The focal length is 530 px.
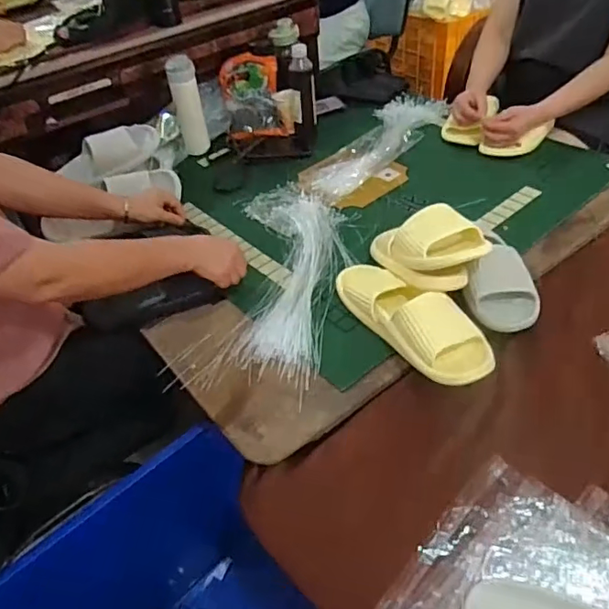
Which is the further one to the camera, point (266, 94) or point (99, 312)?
point (266, 94)

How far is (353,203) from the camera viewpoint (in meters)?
1.139

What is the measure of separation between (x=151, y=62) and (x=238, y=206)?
502 millimetres

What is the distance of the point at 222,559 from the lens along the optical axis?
1.094 m

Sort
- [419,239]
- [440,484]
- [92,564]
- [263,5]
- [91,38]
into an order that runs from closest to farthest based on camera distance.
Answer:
[440,484] < [419,239] < [92,564] < [91,38] < [263,5]

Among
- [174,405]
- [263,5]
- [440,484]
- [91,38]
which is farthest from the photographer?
[263,5]

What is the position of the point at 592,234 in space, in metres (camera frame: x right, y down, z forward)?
(0.537, -0.130, 0.981)

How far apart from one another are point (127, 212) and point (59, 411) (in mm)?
388

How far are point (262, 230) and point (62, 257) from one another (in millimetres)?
480

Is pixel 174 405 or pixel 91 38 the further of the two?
pixel 91 38

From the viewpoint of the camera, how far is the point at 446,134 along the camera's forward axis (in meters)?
1.304

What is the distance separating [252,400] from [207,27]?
1096 millimetres

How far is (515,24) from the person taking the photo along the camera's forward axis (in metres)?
1.351

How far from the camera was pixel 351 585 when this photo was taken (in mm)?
600

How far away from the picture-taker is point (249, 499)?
2.161ft

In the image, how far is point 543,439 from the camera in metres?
0.684

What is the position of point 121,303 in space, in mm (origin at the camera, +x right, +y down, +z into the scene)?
(-331, -2, 961)

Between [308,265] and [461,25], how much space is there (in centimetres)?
201.0

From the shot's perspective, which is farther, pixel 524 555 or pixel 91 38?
pixel 91 38

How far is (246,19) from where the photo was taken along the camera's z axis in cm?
144.8

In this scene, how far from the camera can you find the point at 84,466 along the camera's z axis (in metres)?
0.928

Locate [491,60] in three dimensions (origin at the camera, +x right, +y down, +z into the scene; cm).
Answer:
(49.0, -63.8, 137.3)

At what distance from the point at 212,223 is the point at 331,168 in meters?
0.320
